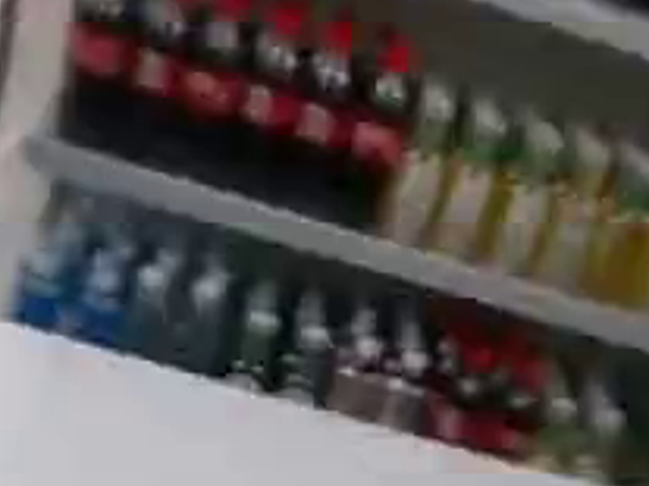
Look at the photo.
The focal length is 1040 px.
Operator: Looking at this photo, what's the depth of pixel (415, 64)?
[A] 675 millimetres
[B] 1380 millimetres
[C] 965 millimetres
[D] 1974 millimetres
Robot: B
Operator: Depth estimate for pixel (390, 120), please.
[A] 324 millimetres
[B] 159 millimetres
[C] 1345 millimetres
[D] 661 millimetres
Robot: C
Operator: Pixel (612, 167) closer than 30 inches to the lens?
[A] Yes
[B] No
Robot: B
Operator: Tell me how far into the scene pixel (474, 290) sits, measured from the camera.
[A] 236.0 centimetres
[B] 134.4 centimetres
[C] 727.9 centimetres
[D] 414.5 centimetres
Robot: B
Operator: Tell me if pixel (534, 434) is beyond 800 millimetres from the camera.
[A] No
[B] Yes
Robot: B
